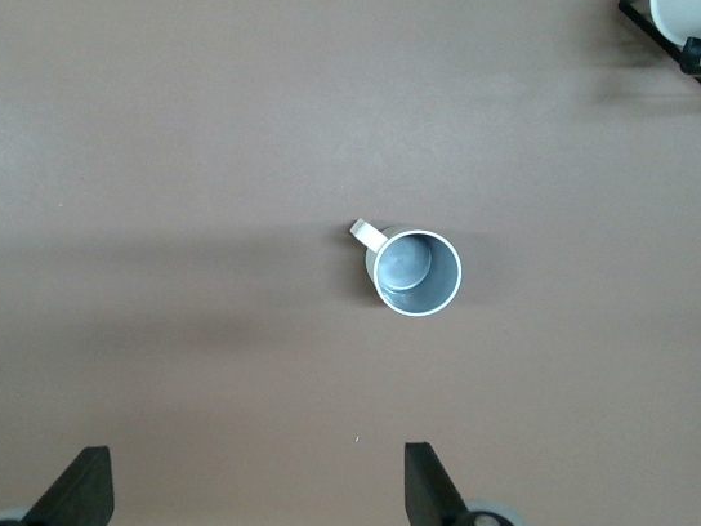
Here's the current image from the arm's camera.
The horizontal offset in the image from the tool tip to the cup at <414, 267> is 14.8 centimetres right.
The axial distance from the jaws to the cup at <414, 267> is 39.0 centimetres.
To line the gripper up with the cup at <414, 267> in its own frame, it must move 1.8 centimetres up.
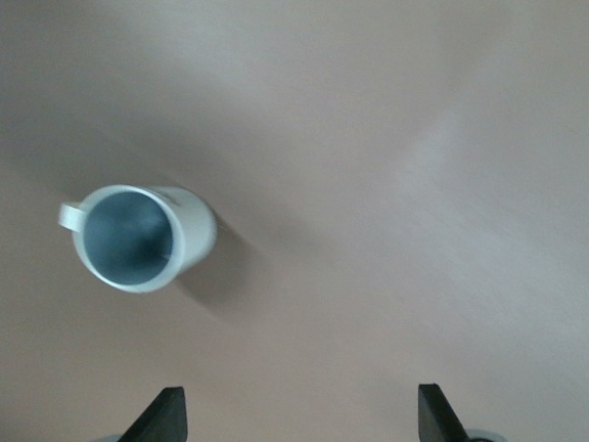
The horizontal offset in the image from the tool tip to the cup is 16.9 centimetres left.
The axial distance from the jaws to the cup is 17.4 centimetres.
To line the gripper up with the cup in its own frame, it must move 4.6 centimetres up.
